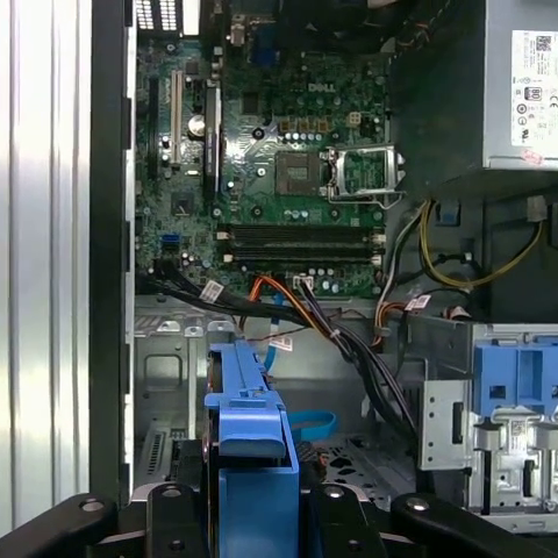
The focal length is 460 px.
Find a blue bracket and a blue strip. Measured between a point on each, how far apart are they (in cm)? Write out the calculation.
Blue bracket: pixel (538, 377), depth ≈ 30.3 cm
Blue strip: pixel (324, 421), depth ≈ 31.0 cm
Difference across the image ≈ 14.4 cm
Depth difference = 31.0 − 30.3 = 0.7 cm
Straight-line distance = √(difference across the image² + depth difference²) = √(14.4² + 0.7²) = 14.4 cm
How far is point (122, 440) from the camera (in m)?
0.290
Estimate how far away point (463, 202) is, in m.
0.463
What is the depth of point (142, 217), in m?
0.438
